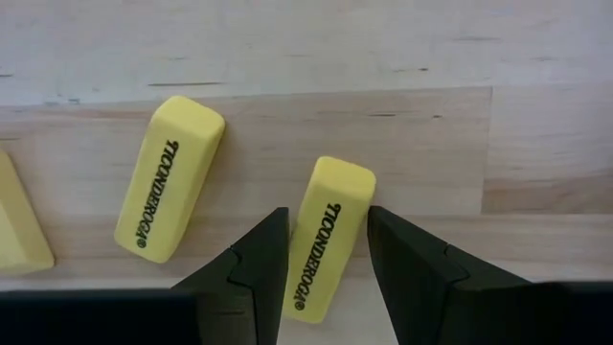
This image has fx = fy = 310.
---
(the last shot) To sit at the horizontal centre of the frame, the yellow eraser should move right.
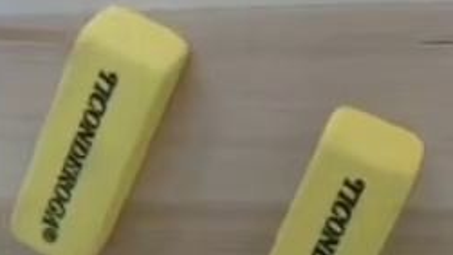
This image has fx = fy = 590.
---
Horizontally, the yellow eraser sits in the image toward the left.
